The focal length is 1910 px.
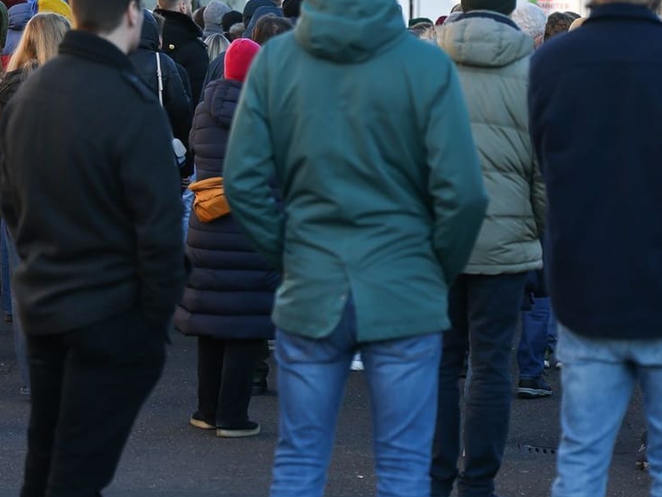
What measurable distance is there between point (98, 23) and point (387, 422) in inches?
52.0

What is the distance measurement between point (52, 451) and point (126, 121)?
943 mm

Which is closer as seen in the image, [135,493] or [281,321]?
[281,321]

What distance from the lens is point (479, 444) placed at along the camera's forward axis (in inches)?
275

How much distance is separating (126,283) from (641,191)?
1389mm

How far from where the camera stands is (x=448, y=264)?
5.13 m

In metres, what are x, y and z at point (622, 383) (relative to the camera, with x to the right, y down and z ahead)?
(0.80, 0.37, 5.20)

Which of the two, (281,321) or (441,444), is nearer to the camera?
(281,321)

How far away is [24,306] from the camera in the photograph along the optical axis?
17.0 feet

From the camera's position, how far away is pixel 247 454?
8360 mm

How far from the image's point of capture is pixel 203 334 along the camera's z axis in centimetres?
871

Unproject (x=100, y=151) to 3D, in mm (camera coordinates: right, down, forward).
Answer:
(-600, -253, 5052)

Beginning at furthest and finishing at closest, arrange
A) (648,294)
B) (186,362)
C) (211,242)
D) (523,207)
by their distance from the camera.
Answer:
(186,362) > (211,242) > (523,207) > (648,294)

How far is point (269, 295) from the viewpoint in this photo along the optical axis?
8.62 metres

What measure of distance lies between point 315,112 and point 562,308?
85 centimetres

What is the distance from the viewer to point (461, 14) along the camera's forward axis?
7661 mm

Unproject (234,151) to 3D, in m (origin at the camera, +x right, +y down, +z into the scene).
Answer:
(-0.26, -0.26, 5.18)

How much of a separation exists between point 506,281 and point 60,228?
2337 millimetres

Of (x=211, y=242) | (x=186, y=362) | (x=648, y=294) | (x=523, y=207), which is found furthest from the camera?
(x=186, y=362)

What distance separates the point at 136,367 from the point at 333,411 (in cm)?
54

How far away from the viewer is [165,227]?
5049 millimetres

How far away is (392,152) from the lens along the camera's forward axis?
503cm

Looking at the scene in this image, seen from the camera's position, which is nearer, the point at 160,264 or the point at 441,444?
the point at 160,264
